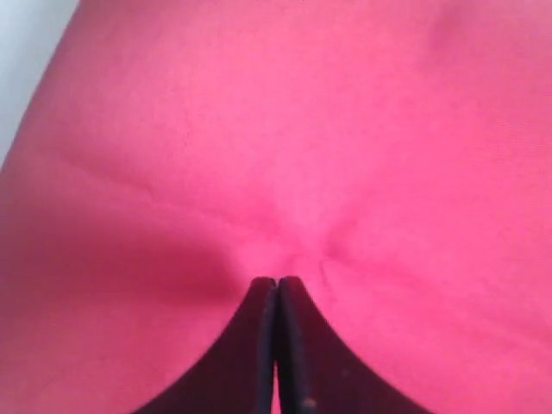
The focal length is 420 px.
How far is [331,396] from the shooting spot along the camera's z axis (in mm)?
65

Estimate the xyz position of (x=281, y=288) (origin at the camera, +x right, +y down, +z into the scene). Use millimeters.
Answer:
(2, 25, 108)

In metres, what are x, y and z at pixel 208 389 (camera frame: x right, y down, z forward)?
(-0.010, 0.031, 0.067)

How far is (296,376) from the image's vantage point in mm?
72

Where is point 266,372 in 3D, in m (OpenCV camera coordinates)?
(-0.001, 0.032, 0.076)

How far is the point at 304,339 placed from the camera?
0.084m

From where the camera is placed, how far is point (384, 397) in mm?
65

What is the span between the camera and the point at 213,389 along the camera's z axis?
0.219 feet

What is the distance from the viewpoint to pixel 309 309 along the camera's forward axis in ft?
0.316

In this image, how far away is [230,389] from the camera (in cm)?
6.7

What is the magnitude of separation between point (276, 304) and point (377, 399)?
39 mm

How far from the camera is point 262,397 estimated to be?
0.065 meters

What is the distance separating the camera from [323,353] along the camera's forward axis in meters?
0.079
